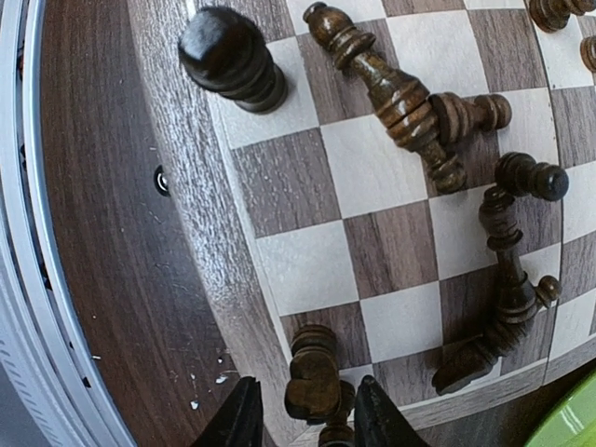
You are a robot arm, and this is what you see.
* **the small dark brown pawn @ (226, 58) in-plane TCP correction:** 0.5 in left, 3.6 in up
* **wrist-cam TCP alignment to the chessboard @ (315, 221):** 0.1 in right, 1.8 in up
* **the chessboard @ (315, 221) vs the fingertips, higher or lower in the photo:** higher
